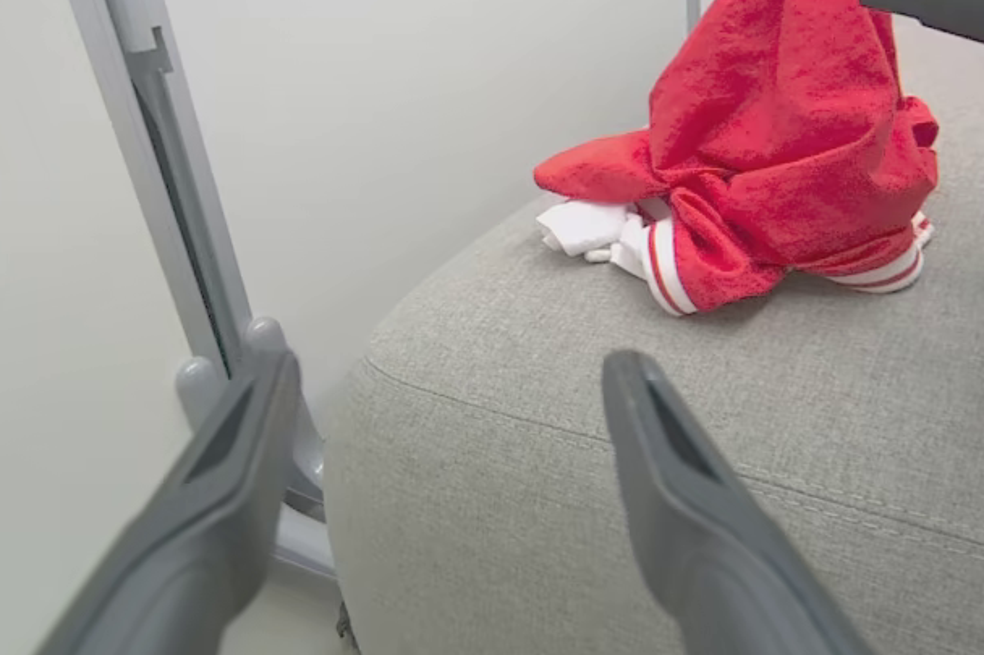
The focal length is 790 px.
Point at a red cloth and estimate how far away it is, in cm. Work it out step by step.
Position in the image: (779, 152)
Edges: (710, 8), (761, 293)
Apparent size = sqrt((761 - 710)^2 + (293 - 8)^2) = 290 px
Actual size ≈ 14.1 cm
Depth = focal length * actual size / apparent size = 790 * 14.1 / 290 = 38.4 cm
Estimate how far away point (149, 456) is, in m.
0.651
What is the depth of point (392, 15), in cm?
80.4
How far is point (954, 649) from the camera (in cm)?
25.9
